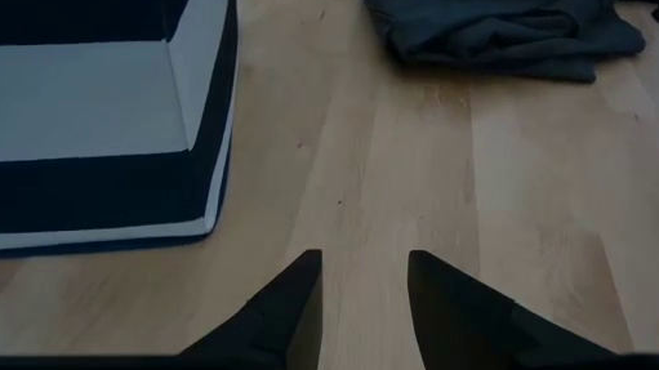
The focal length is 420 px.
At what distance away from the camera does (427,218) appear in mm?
308

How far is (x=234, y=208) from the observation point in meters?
0.32

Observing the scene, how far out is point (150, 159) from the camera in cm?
22.5

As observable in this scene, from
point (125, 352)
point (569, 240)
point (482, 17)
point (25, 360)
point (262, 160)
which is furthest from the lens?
point (482, 17)

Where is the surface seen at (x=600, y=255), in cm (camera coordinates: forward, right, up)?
(28.4, 18.7, -4.9)

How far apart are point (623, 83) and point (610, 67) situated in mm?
29

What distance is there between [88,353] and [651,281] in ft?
1.17

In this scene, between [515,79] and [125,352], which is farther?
[515,79]

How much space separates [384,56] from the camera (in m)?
0.46

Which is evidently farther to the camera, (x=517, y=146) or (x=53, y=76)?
(x=517, y=146)

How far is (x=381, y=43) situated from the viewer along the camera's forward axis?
483 mm

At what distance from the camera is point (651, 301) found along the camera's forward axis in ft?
0.85

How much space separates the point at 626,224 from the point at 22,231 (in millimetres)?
416

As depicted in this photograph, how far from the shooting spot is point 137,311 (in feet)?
0.85

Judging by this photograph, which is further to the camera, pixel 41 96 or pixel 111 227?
pixel 111 227

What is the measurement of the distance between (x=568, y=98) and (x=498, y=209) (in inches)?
6.95

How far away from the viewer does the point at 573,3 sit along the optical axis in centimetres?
44.3

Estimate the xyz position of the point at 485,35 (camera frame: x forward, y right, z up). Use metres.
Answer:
(0.408, 0.151, 0.145)

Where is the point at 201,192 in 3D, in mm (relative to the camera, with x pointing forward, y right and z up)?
(258, -79, -5)

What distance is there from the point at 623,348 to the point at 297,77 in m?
0.35

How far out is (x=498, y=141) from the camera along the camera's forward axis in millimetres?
367

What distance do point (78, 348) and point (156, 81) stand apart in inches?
6.61

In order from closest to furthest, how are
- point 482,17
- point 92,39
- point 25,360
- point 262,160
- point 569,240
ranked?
point 25,360 < point 92,39 < point 569,240 < point 262,160 < point 482,17
